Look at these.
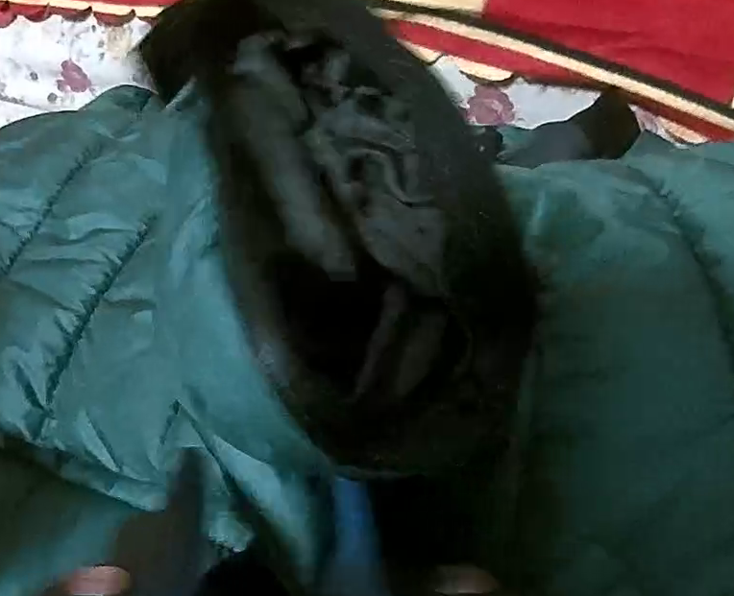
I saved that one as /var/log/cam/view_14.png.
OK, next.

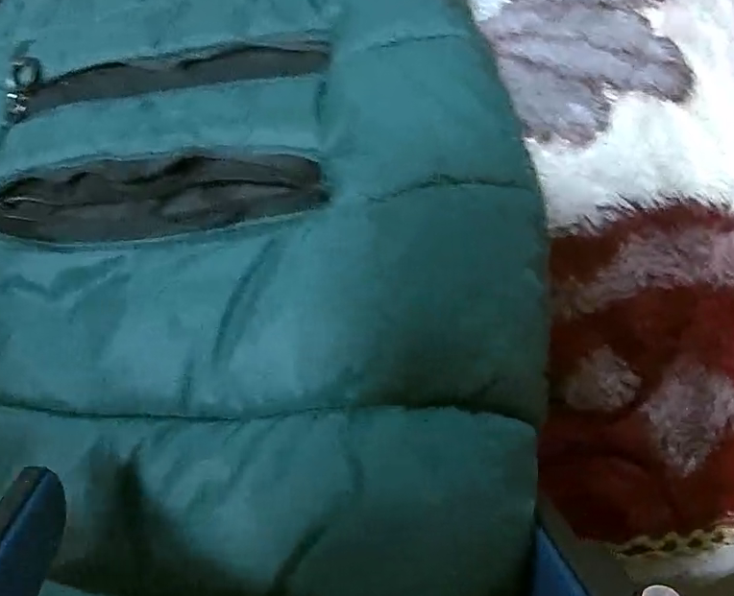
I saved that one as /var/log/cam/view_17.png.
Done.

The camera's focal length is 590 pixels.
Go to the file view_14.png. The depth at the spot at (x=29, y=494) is 14.9 cm.
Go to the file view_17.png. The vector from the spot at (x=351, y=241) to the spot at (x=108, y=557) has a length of 8.4 cm.
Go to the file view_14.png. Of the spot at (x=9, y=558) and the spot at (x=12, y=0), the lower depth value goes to the spot at (x=9, y=558).
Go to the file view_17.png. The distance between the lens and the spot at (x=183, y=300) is 12.4 cm.
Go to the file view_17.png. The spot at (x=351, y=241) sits 11.8 cm from the camera.
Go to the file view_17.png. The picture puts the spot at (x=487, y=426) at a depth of 9.9 cm.
